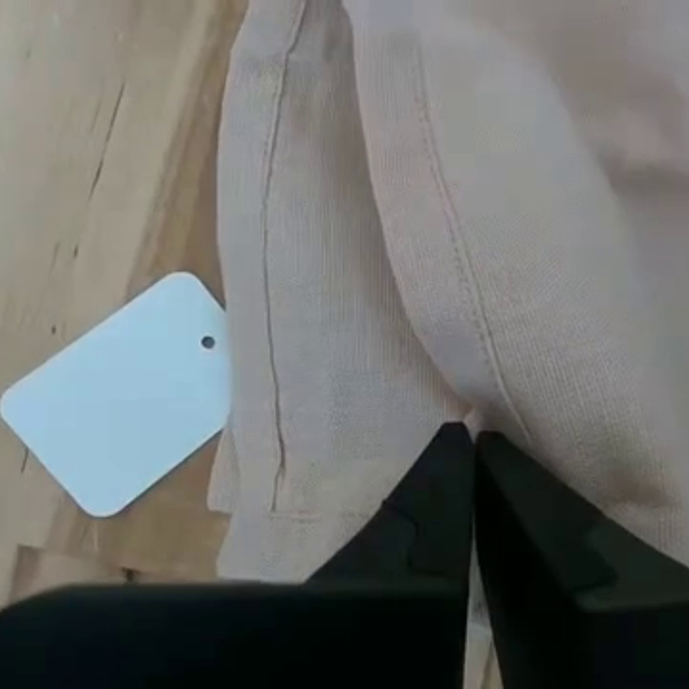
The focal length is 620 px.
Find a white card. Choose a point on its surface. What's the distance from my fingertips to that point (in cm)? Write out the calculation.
Where the fingertips would meet: at (474, 452), depth ≈ 10.9 cm
White card: at (121, 404), depth ≈ 13.8 cm
Ahead = object depth - fingertip depth = 13.8 - 10.9 = 2.9 cm
Right of the fingertips ≈ -7.6 cm
Down from the fingertips ≈ -0.5 cm
Distance = sqrt(ahead^2 + right^2 + down^2) = sqrt(2.9^2 + (-7.6)^2 + (-0.5)^2) = 8.1 cm
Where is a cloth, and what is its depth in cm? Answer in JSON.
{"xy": [496, 257], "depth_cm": 10.9}
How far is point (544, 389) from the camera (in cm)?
10.5
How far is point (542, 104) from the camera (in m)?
0.12
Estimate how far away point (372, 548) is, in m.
0.06
